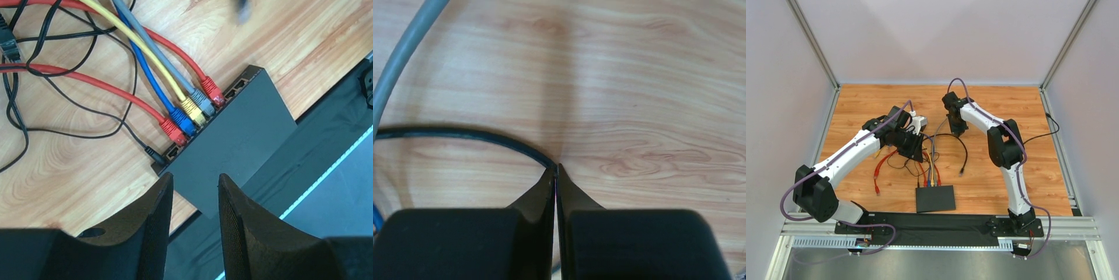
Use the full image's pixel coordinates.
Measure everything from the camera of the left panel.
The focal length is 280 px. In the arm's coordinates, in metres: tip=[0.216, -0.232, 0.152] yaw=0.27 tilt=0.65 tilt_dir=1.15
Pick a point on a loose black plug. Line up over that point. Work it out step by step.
Loose black plug: pixel (0, 31)
Spot straight below the gripper: (132, 111)
Offset right in the image ≈ -0.092 m
Offset up in the image ≈ 0.074 m
Image right, in the arm's axes = (cos(yaw), sin(yaw)) = (cos(0.27), sin(0.27)) = (0.964, 0.267)
Image up, in the arm's axes = (-sin(yaw), cos(yaw)) = (-0.267, 0.964)
Move = offset right × image right + offset up × image up = -0.092 × (0.964, 0.267) + 0.074 × (-0.267, 0.964) = (-0.108, 0.047) m
New position = tip + move = (0.216, -0.232) + (-0.108, 0.047) = (0.108, -0.185) m
Distance to move = √((-0.108)² + 0.047²) = 0.118 m
Lined up before the move (within 0.02 m)? 0.118 ≥ 0.02, so no
